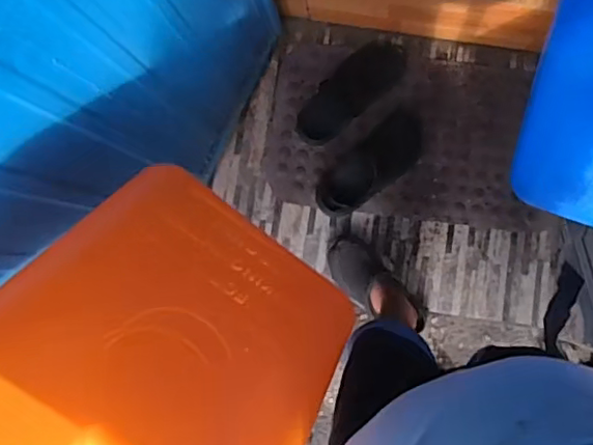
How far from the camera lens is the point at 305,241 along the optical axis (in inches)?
53.57

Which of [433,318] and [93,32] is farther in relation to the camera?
[433,318]

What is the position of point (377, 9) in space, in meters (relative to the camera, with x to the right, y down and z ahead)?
(0.175, -0.445, 1.226)

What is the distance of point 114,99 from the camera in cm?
82.1

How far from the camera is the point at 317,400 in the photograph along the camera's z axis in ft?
2.221

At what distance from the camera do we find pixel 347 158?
1297 millimetres

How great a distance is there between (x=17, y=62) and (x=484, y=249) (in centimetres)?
99.8

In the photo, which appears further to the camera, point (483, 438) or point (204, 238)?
point (204, 238)

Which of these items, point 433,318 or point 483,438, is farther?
point 433,318

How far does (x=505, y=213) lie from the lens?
133.0 cm

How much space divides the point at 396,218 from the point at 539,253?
0.333m

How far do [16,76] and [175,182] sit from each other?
0.634 ft

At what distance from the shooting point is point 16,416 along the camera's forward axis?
0.512 meters

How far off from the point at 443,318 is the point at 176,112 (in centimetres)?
71.2

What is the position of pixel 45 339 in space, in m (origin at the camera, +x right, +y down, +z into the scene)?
(-0.205, 0.096, 0.558)

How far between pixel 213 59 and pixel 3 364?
2.286 ft

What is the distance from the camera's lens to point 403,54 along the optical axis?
137.3 centimetres

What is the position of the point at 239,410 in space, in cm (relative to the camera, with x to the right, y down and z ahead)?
(-4.7, 17.5, 59.9)

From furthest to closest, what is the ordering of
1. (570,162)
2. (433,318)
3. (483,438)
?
(433,318) > (570,162) > (483,438)

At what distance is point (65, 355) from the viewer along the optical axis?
21.99 inches

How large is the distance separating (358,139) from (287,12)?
1.054 feet

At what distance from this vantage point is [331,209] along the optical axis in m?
1.313

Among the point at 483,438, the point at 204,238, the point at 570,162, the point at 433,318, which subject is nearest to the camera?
the point at 483,438
